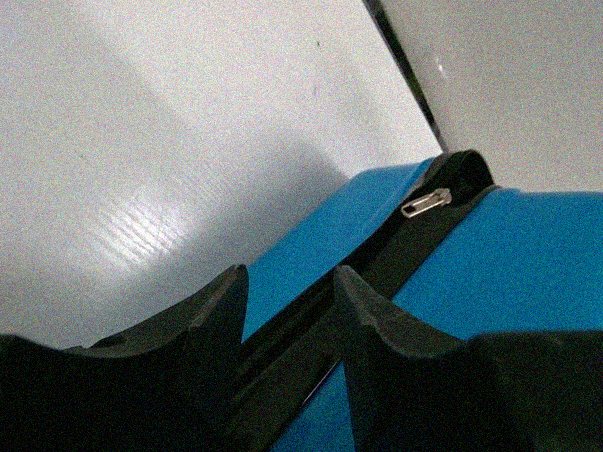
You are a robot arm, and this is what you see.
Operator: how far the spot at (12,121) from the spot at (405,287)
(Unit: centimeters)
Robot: Approximately 22.4 centimetres
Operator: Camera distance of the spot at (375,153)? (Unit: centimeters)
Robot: Approximately 42.6 centimetres
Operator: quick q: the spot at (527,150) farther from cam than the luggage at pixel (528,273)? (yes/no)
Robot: Yes
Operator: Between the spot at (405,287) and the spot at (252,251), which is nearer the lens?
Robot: The spot at (405,287)
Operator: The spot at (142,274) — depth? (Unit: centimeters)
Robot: Approximately 23.2 centimetres
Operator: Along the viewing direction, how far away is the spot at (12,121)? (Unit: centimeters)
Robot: Approximately 19.0 centimetres
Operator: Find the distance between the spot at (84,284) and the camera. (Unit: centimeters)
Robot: Approximately 20.9 centimetres
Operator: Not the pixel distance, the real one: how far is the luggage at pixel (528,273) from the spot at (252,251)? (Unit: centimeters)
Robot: Approximately 18.8 centimetres
